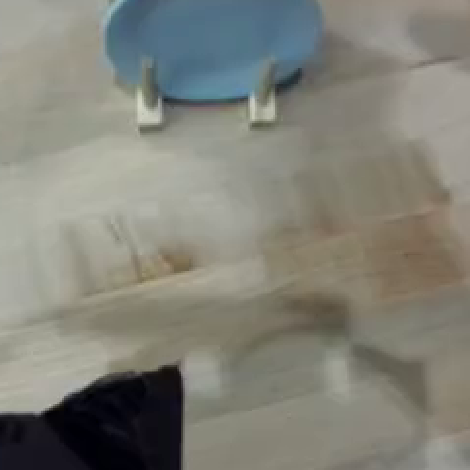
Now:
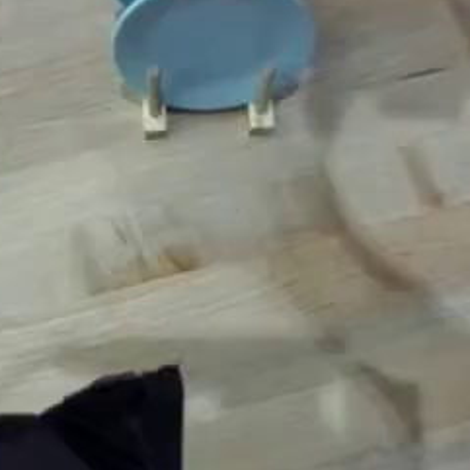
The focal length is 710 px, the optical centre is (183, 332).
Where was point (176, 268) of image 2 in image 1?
[173, 268]
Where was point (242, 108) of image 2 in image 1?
[243, 100]
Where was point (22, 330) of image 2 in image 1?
[13, 332]
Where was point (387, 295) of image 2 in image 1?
[392, 297]
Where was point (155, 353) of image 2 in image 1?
[153, 355]
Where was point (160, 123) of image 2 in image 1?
[156, 116]
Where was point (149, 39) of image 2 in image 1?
[144, 29]
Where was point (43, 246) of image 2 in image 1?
[35, 245]
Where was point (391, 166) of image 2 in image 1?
[398, 161]
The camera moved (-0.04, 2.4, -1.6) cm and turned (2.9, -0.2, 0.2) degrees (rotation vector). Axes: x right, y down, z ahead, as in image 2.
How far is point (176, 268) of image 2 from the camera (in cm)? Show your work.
Same point in image 1: (173, 268)
Lens distortion: small
Without the rotation = (173, 268) rotated by (-2.9, 0.2, -0.2) degrees = (175, 304)
Shift in y = 304 − 268 = 36 px
Pixels from centre = 304 − 332 = -28 px
Depth = (focal length × move down − pixels from centre × move ahead) ÷ shift = (710 × 2.4 − (-28) × (-1.6)) ÷ 36 = (1704 − 44.8) ÷ 36 = 1659.2 ÷ 36 = 46.1 cm
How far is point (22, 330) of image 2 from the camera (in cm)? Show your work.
Same point in image 1: (13, 332)
Lens distortion: small
Without the rotation = (13, 332) rotated by (-2.9, 0.2, -0.2) degrees = (15, 369)
Shift in y = 369 − 330 = 39 px
Pixels from centre = 369 − 332 = 37 px
Depth = (focal length × move down − pixels from centre × move ahead) ÷ shift = (710 × 2.4 − 37 × (-1.6)) ÷ 39 = (1704 − (-59.2)) ÷ 39 = 1763.2 ÷ 39 = 45.2 cm
